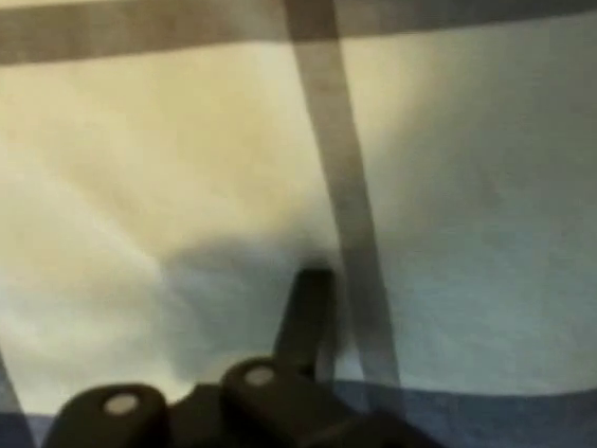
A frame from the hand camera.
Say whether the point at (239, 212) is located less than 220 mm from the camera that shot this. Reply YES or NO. YES
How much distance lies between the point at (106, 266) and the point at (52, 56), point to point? 43 mm
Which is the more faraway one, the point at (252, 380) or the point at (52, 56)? The point at (52, 56)
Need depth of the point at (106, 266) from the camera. 162 mm
